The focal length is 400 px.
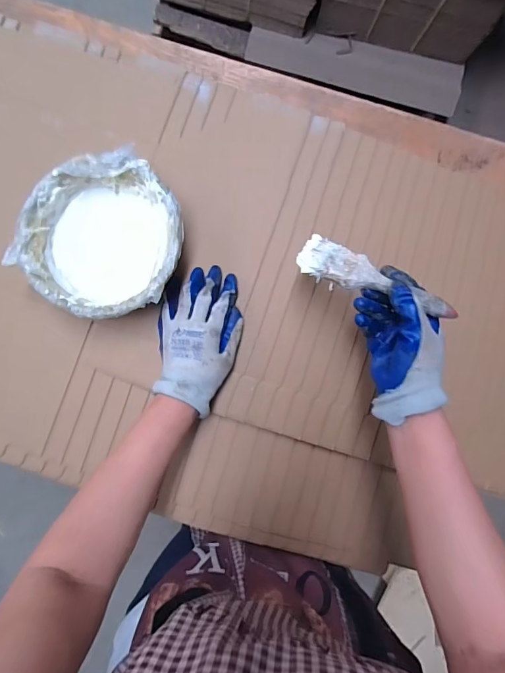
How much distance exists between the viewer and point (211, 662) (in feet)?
0.82

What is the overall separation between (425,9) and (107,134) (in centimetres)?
114.9

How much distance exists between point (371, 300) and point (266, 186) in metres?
0.22

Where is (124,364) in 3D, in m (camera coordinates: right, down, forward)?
(-0.173, 0.036, 0.536)

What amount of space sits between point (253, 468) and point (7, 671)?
1.076 ft

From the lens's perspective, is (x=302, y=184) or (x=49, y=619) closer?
(x=49, y=619)

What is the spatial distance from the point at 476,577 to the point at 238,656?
8.85 inches

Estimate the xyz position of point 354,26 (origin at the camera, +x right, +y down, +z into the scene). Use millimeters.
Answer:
(323, -990, 1237)

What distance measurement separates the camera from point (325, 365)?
1.802 feet

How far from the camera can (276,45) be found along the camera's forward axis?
1.26 metres

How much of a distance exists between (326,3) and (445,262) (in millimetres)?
1084

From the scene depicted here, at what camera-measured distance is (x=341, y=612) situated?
51.6 cm

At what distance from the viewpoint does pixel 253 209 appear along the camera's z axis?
54.0 centimetres

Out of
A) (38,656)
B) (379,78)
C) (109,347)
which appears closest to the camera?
(38,656)

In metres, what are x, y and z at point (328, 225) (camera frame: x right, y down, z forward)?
(0.104, -0.154, 0.545)

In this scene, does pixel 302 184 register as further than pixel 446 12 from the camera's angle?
No

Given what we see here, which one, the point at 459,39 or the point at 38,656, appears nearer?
the point at 38,656

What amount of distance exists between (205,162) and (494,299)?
46.0cm

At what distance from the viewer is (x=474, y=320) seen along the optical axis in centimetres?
58.7

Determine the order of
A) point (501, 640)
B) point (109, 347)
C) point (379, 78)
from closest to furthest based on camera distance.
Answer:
point (501, 640) → point (109, 347) → point (379, 78)

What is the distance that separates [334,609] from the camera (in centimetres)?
51.7

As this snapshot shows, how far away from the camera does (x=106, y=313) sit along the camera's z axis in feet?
1.52

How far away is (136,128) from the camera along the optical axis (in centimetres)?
54.4
